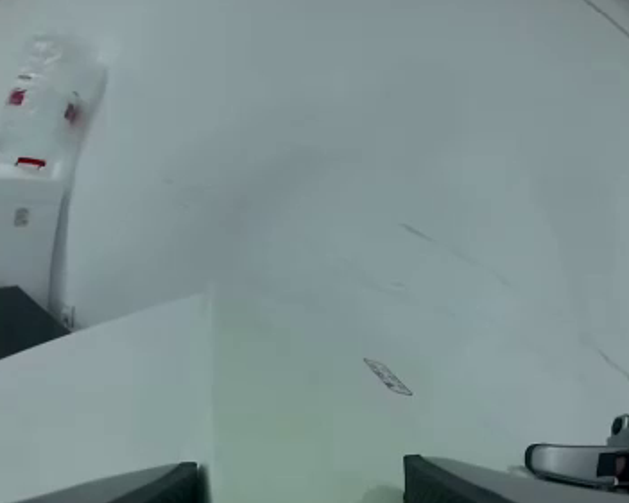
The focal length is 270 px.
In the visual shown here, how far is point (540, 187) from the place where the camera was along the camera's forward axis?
597mm

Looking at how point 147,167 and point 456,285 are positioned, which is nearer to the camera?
point 456,285

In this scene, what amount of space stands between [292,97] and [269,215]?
31.8cm

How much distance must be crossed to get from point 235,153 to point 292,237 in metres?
0.280

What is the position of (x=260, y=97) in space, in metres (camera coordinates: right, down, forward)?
(-0.138, -0.420, 0.715)

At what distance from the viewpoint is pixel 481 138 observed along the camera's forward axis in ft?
2.050

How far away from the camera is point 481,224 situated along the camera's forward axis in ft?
2.043

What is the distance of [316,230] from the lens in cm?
68.8

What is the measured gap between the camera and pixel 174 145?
75.8 cm

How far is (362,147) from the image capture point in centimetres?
67.2

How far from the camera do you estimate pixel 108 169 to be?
0.802 meters

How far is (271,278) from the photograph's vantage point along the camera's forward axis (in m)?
0.705

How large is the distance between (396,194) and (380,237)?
111 millimetres

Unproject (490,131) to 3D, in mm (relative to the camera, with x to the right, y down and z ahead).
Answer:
(429, -320, 621)

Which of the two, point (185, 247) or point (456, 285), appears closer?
point (456, 285)

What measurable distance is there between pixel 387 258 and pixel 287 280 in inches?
10.16

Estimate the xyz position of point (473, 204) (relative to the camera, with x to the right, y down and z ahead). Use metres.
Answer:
(0.383, -0.128, 0.627)

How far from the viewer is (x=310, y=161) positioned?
27.25 inches

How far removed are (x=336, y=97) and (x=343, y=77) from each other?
0.197 ft

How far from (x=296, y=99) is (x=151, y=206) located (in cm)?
51.2

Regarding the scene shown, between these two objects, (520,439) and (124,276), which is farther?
(124,276)
